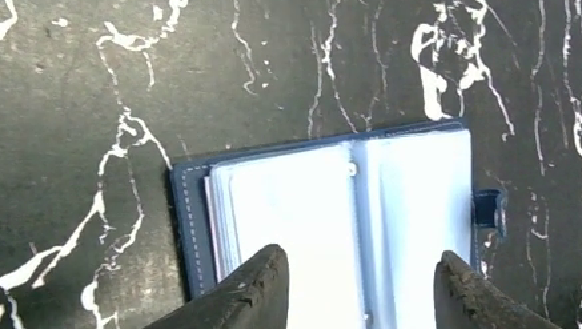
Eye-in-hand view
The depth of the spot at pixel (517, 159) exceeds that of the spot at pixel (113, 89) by 0.114m.
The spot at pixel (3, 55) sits 0.192m from the camera.
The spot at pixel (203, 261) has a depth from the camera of 0.218m.
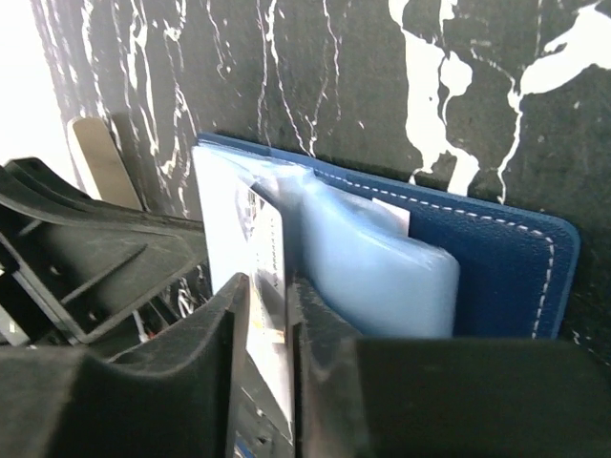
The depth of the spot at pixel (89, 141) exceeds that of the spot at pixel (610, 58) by 0.260m.
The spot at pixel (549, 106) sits 0.078m from the camera.
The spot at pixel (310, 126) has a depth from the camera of 0.134m.
